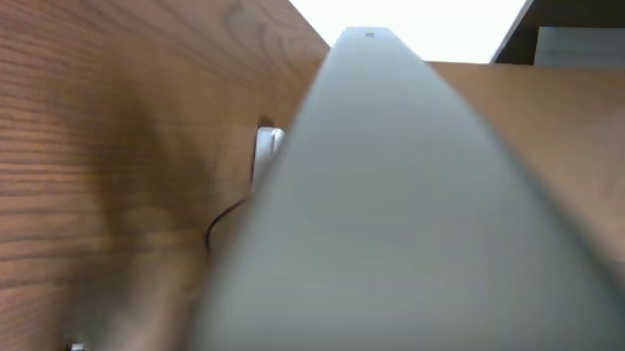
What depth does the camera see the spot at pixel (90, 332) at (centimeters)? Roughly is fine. Approximately 33 centimeters
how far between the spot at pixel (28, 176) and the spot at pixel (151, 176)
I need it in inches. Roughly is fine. Approximately 5 inches
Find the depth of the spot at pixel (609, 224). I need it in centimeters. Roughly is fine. Approximately 79 centimeters
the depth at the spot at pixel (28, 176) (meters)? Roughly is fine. Approximately 0.26 meters
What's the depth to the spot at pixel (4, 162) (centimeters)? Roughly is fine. Approximately 25 centimeters
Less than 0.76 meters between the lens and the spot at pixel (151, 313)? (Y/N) Y
